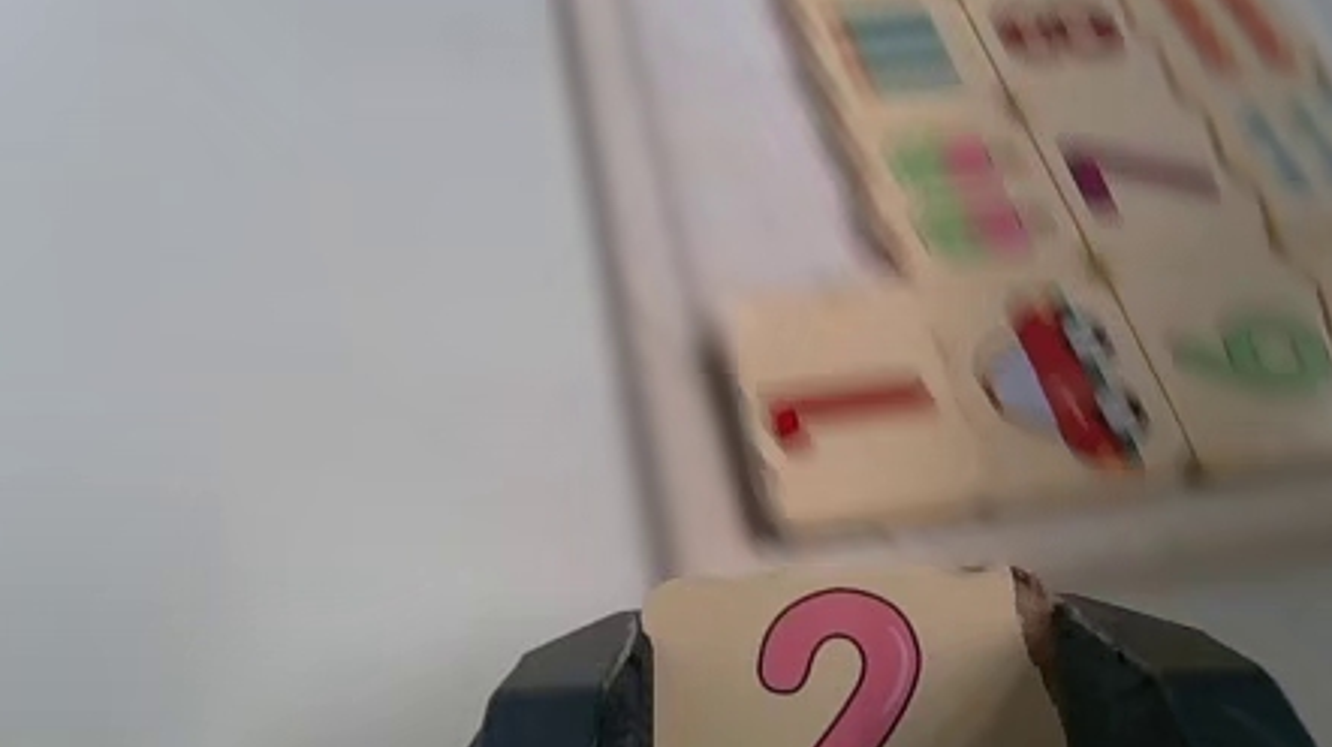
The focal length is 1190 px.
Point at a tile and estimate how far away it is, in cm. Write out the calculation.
Position in the image: (848, 420)
Endpoints: (741, 428), (948, 390)
Apparent size = sqrt((948 - 741)^2 + (428 - 390)^2) = 210 px
Real size: about 2.7 cm
Distance = focal length * real size / apparent size = 1190 * 2.7 / 210 = 15.3 cm
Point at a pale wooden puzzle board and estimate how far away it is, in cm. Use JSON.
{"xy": [733, 215], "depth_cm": 17.3}
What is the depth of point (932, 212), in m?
0.17
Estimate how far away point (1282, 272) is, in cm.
16.7
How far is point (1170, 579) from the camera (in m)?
0.14
